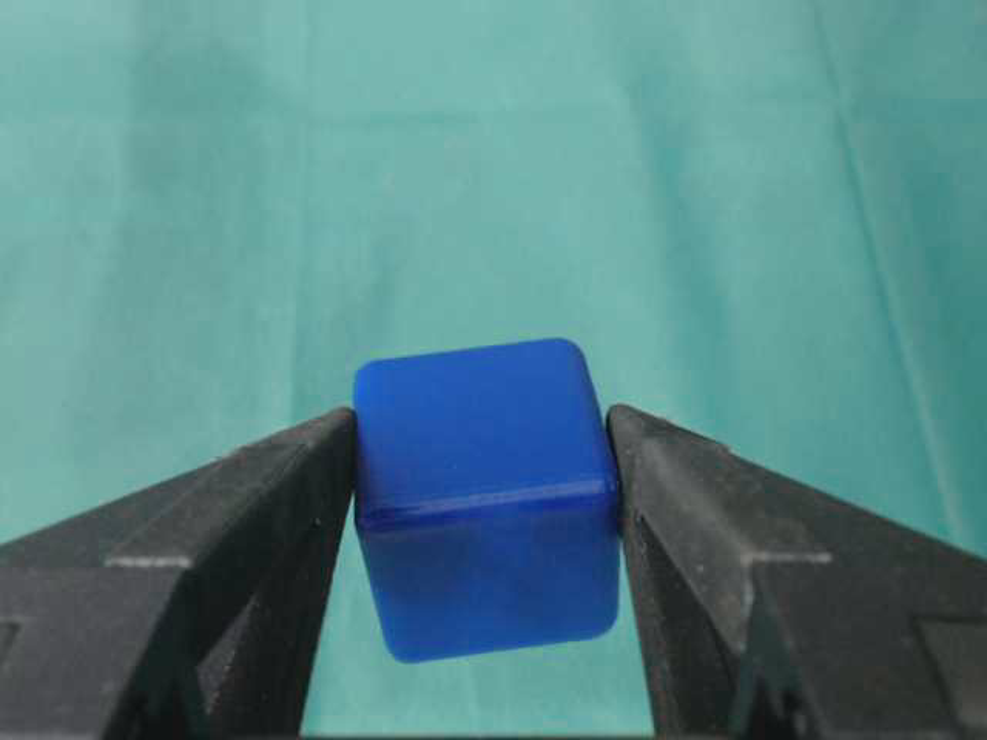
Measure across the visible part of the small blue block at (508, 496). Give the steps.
Actual size ≈ 3.7 cm
Edges: (357, 516), (617, 483)
Size in the image = √((617 − 357)² + (516 − 483)²) = 262 px
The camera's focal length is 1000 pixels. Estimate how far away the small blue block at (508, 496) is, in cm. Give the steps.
Distance = focal length × actual size / size in the image = 1000 × 3.7 / 262 = 14.1 cm
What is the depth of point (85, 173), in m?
0.41
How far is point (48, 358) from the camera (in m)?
0.38
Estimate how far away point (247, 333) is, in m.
0.39
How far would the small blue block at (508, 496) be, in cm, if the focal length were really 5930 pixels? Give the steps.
Distance = focal length × actual size / size in the image = 5930 × 3.7 / 262 = 83.7 cm
